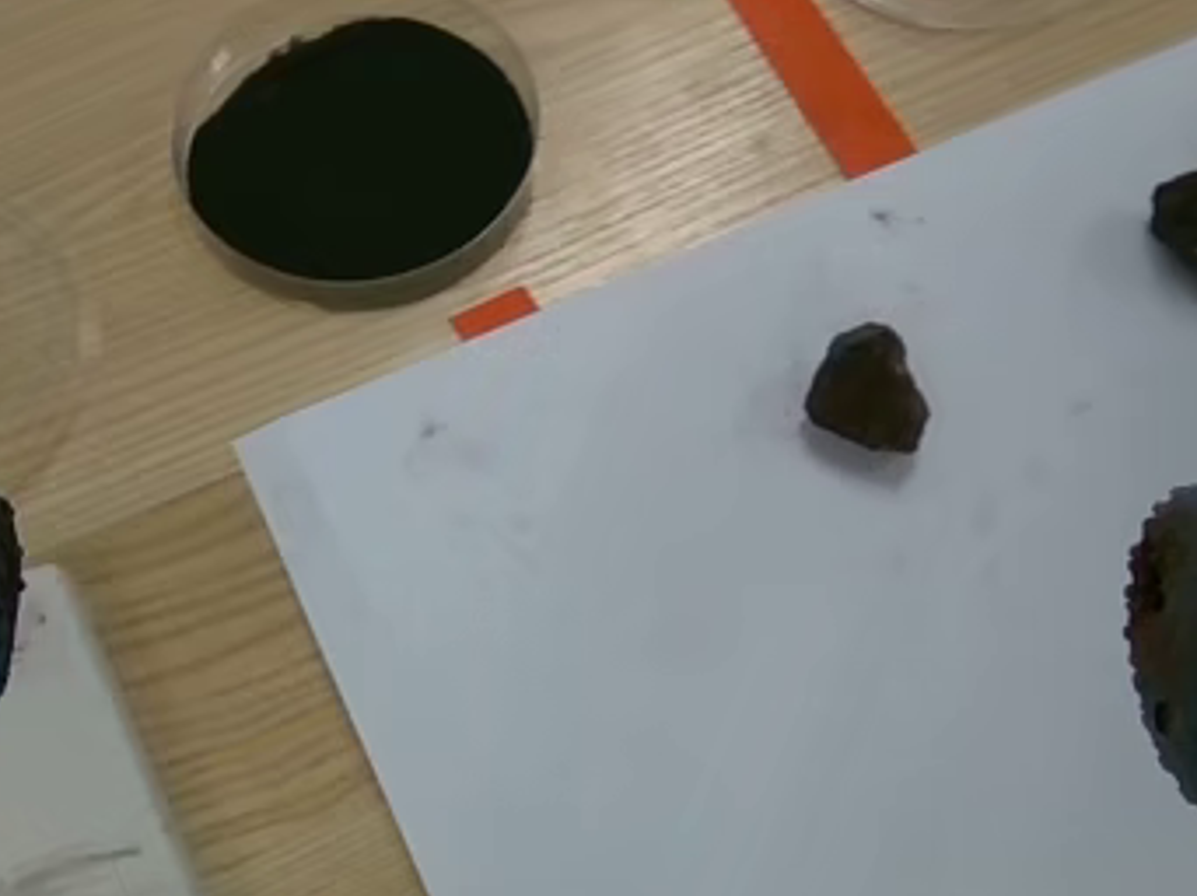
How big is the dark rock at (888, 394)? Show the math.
Physical span ≈ 2.5 cm
Opposite edges: (822, 361), (929, 414)
Apparent span = √((929 − 822)² + (414 − 361)²) = 119 px
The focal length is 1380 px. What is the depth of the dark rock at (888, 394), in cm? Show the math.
Distance from the camera = focal length × physical span / apparent span = 1380 × 2.5 / 119 = 29.0 cm
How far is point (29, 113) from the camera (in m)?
0.346
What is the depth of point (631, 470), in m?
0.307
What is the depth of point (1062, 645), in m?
0.291
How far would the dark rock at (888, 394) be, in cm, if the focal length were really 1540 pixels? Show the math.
Distance from the camera = focal length × physical span / apparent span = 1540 × 2.5 / 119 = 32.4 cm
